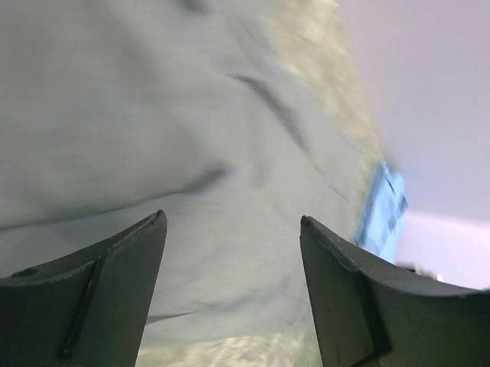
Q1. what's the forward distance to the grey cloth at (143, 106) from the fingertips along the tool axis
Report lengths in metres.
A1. approx. 0.111 m

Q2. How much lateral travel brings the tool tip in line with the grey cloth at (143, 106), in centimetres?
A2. 7.3 cm to the left

